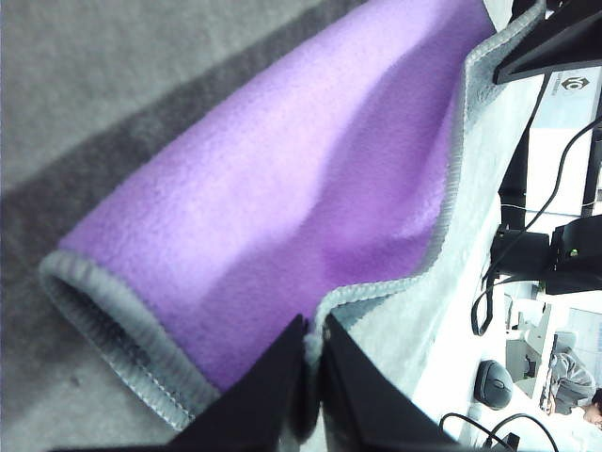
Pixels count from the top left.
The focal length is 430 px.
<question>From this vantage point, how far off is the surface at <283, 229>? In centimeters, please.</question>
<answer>It's about 13.4 cm away.</answer>
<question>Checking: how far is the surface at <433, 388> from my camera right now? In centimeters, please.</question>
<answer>Around 39.9 cm.</answer>
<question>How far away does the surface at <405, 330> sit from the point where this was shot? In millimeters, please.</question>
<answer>The depth is 316 mm.</answer>
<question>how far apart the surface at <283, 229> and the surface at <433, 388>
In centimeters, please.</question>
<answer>Somewhere around 32.8 cm.</answer>
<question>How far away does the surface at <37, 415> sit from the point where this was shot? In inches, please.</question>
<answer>The camera is 4.2 in from the surface at <37, 415>.</answer>
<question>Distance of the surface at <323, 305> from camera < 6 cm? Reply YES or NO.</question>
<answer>NO</answer>
